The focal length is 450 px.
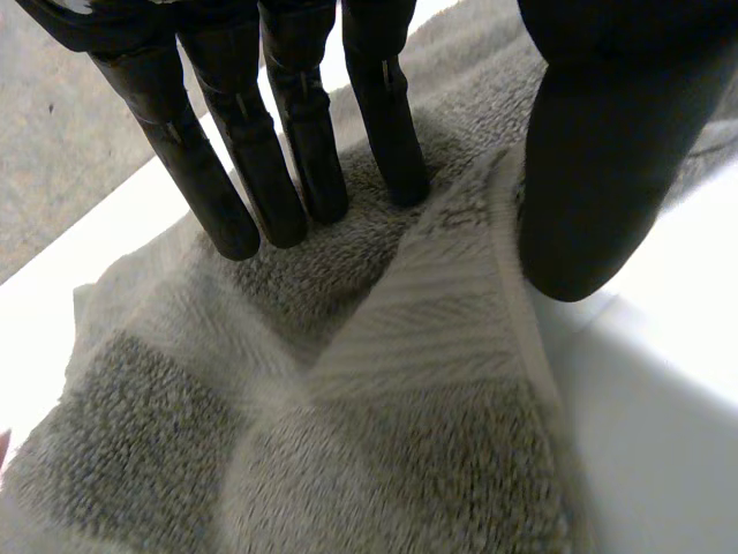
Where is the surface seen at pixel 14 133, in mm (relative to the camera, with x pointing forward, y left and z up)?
(467, 370, 154)

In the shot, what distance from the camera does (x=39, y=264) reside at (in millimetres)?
489

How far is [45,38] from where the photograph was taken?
451mm

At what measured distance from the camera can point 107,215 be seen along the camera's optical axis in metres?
0.485

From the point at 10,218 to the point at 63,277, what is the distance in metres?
0.142

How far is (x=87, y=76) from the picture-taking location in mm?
478

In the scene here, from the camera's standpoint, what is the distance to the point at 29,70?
454mm

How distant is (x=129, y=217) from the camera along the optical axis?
1.468 ft

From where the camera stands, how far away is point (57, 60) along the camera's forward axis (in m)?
0.461

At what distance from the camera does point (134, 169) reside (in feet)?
1.749

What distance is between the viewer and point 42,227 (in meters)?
0.511

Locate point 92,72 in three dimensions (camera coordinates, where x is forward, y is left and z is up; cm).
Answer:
(47.8, 29.6, 22.3)

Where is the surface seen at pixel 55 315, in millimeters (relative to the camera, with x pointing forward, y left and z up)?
(373, 261, -29)
